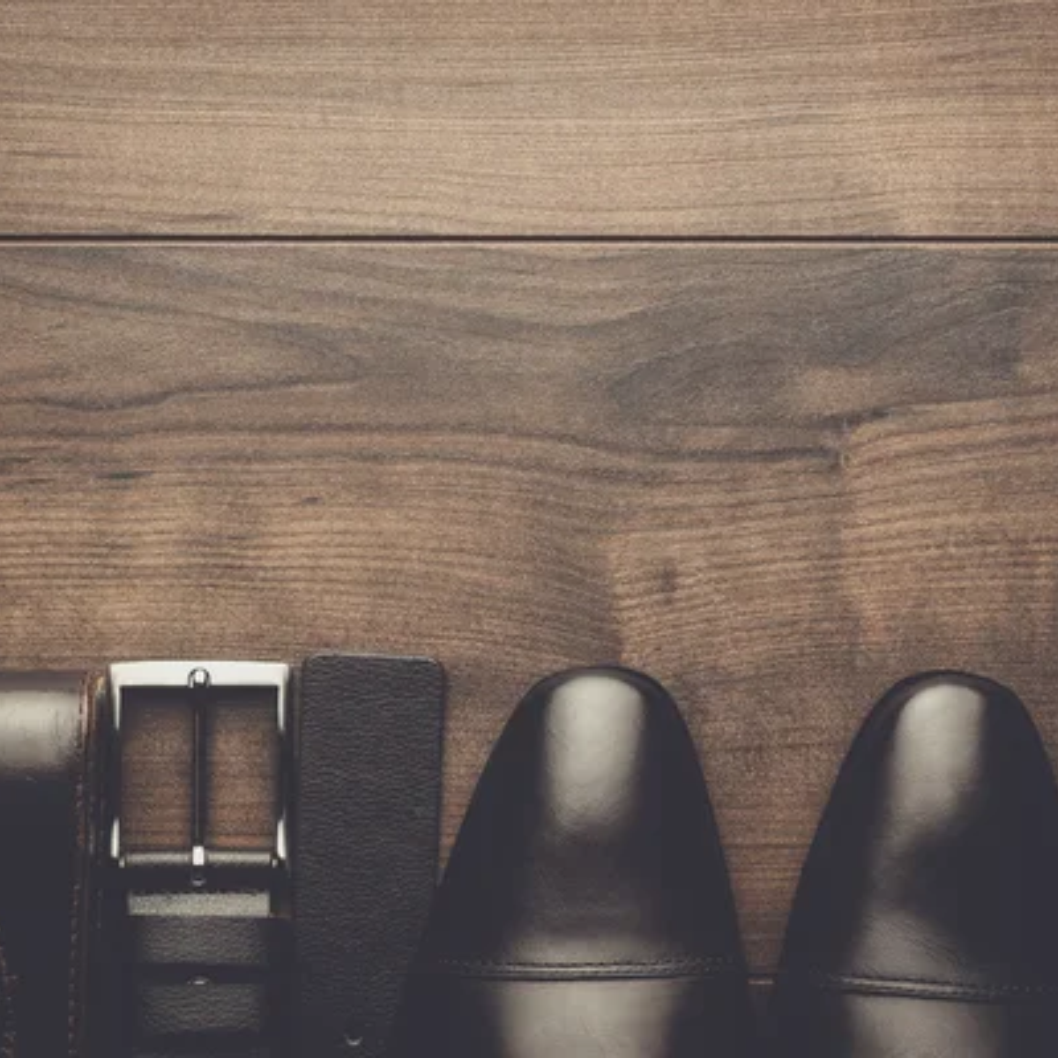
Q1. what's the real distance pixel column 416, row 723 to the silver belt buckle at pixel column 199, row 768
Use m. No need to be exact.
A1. Pixel column 416, row 723 and the silver belt buckle at pixel column 199, row 768 sit about 0.06 meters from each other.

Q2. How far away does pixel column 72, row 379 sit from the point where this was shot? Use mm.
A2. The distance between the lens and pixel column 72, row 379 is 621 millimeters.

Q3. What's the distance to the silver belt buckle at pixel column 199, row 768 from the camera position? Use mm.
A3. From where the picture was taken, the silver belt buckle at pixel column 199, row 768 is about 614 millimeters away.

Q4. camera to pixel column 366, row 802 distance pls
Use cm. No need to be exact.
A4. From where the picture was taken, pixel column 366, row 802 is about 61 centimeters away.

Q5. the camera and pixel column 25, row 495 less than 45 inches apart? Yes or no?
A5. Yes.

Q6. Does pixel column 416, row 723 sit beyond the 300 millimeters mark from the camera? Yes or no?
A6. Yes.

